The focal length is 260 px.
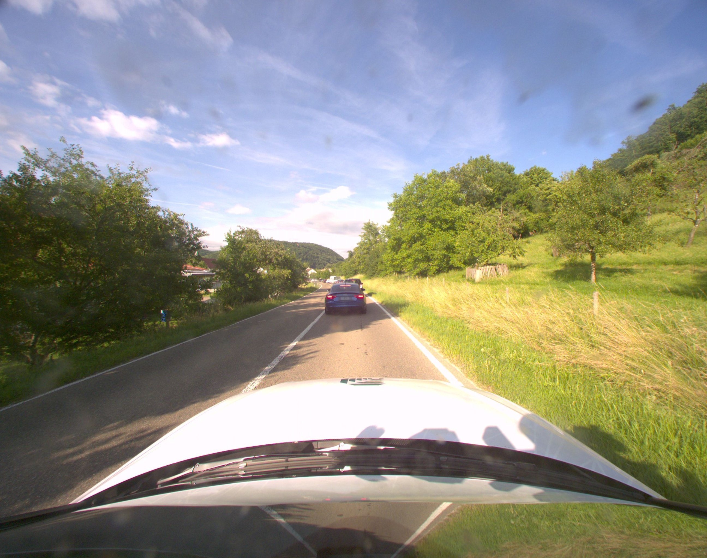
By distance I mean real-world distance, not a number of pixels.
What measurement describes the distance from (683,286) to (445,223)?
63.6 ft

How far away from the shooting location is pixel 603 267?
51.4ft

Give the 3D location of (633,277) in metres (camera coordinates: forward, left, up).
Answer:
(11.72, -12.19, 0.01)

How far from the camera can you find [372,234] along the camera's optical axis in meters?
61.9

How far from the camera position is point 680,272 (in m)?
11.2

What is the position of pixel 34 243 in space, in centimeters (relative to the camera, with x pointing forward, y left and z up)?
(635, 777, 80)

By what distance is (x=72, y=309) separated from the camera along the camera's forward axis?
21.4 feet

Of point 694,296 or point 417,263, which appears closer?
point 694,296

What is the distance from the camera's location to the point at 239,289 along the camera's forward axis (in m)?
17.0

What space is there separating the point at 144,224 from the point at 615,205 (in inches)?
728

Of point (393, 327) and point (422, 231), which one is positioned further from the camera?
point (422, 231)

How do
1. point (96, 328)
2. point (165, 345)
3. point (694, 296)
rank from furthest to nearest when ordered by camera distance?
point (694, 296) > point (96, 328) > point (165, 345)

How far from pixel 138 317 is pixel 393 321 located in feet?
26.8

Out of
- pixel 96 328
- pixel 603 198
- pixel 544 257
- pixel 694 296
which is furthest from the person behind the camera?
pixel 544 257

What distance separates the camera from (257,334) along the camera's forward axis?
734 cm

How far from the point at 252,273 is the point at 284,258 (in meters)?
11.4

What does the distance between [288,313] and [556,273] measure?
16.0 meters

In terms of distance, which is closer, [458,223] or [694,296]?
[694,296]

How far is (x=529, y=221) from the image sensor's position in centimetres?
3796

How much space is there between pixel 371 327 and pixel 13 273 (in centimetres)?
978

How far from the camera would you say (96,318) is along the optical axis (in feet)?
23.6

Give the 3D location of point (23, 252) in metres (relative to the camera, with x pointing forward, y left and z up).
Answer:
(5.95, 7.52, 0.56)

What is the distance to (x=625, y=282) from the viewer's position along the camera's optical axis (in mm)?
10090
